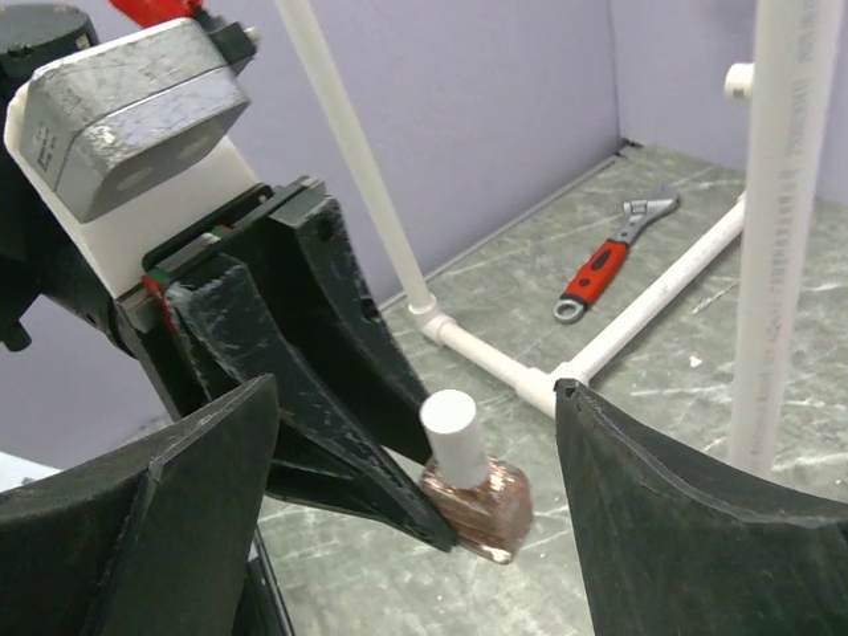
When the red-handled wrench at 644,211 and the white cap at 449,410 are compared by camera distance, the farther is the red-handled wrench.
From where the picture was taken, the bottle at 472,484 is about 0.177 meters away.
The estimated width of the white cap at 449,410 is 0.015 meters.
